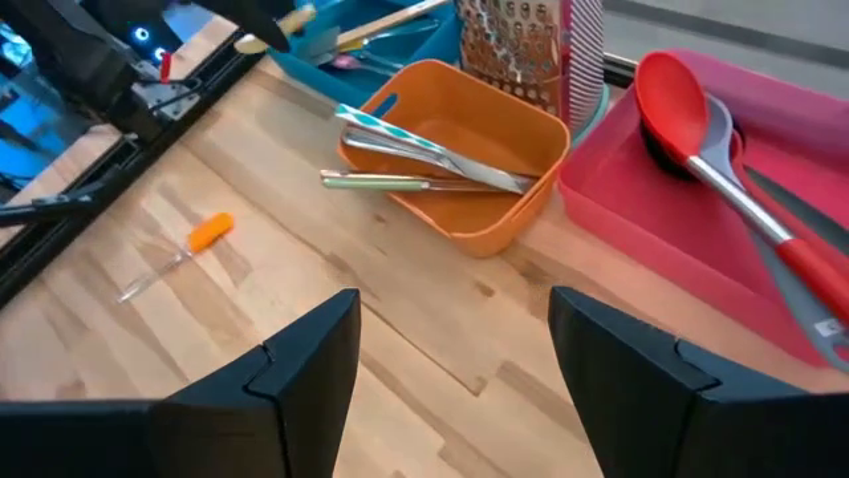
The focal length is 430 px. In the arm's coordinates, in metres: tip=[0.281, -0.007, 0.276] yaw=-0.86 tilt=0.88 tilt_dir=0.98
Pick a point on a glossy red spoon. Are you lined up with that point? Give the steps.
Glossy red spoon: at (690, 113)
Spot straight below the gripper: (544, 414)
Offset right in the picture ≈ 0.161 m
Offset up in the picture ≈ 0.239 m
Picture right, in the arm's axes = (cos(yaw), sin(yaw)) = (cos(-0.86), sin(-0.86)) = (0.652, -0.758)
Picture up, in the arm's axes = (-sin(yaw), cos(yaw)) = (0.758, 0.652)
Move = offset right · picture right + offset up · picture up = 0.161 · (0.652, -0.758) + 0.239 · (0.758, 0.652) = (0.286, 0.034) m
Target = tip + move = (0.281, -0.007) + (0.286, 0.034) = (0.567, 0.027) m
Distance to move = √(0.286² + 0.034²) = 0.288 m
Lined up (within 0.02 m)? 0.288 ≥ 0.02, so no
